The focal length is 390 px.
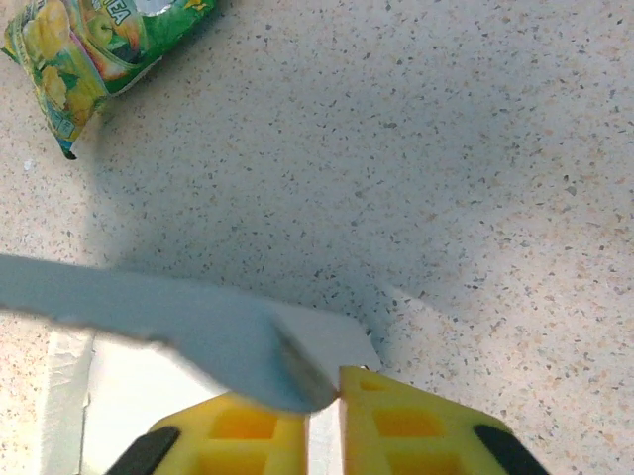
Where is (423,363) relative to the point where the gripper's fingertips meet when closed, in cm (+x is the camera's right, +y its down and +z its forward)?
(5.6, 3.2, 11.8)

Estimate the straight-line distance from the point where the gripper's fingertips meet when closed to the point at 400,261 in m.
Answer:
0.14

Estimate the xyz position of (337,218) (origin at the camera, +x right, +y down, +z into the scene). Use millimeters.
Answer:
(11, -14, 231)

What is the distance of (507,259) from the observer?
20.3 centimetres

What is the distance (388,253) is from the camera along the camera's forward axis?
0.22 m

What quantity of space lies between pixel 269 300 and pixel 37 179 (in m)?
0.22

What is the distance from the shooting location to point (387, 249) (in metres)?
0.22

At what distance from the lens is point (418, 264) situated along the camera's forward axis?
216 millimetres

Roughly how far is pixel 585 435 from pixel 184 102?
1.001 feet

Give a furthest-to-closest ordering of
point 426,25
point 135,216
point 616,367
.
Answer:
point 135,216 > point 426,25 > point 616,367

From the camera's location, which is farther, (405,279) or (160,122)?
(160,122)

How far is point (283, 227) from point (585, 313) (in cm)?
16.8

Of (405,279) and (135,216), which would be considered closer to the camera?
(405,279)

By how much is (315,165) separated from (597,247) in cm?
15.7

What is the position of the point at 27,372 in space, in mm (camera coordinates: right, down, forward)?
(-218, 98, 287)

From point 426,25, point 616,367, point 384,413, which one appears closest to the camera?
point 384,413

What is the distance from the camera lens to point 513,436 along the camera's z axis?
2.36 inches

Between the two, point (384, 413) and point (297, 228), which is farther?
point (297, 228)

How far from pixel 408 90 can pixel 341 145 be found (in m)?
0.05

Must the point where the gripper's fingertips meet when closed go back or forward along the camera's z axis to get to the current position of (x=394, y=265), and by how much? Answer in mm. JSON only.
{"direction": "forward", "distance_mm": 126}

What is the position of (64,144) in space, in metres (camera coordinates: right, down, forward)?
(-0.174, -0.066, 0.263)

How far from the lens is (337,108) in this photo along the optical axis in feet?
0.78

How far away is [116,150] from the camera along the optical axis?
0.28 m

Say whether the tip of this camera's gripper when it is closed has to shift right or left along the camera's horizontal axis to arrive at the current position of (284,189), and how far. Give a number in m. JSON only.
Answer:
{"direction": "left", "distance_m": 0.022}

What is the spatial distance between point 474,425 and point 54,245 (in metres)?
0.32

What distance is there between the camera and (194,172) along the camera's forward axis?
261 mm

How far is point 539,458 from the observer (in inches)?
7.55
